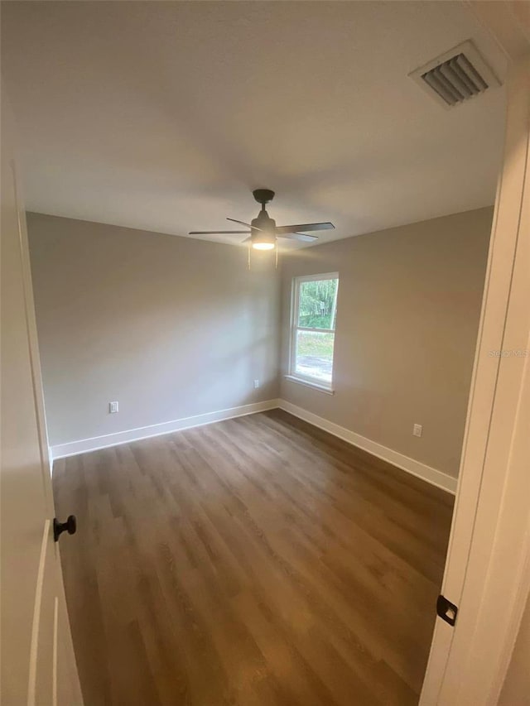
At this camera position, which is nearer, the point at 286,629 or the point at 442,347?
the point at 286,629

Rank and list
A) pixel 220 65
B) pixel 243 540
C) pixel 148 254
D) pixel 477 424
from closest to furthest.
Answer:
pixel 477 424 → pixel 220 65 → pixel 243 540 → pixel 148 254

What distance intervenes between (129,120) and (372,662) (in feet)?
8.81

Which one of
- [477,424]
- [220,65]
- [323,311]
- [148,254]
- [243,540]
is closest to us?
[477,424]

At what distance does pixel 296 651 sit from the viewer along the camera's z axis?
138 cm

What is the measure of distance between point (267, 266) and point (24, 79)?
127 inches

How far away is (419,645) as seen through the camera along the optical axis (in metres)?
1.42

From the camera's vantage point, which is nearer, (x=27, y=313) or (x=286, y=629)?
(x=27, y=313)

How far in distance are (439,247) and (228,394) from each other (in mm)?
2954

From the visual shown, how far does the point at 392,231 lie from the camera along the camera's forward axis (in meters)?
2.90

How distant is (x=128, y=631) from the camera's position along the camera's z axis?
4.81ft

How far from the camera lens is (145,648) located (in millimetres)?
1393

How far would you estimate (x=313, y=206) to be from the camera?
2400 millimetres

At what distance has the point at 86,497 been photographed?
8.08 ft

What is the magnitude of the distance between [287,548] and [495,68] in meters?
2.53

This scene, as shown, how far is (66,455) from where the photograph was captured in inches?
121

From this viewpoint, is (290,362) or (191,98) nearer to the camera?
(191,98)

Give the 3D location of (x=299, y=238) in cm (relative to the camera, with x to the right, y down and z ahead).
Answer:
(29, -97, 253)

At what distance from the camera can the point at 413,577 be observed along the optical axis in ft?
5.82

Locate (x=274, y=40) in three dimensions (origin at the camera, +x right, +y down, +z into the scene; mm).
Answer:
(30, -988, 941)

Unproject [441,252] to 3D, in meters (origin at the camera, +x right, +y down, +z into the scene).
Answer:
(1.53, -0.87, 2.57)

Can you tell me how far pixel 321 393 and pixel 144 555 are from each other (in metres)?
2.59

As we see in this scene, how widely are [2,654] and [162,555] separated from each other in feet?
6.09
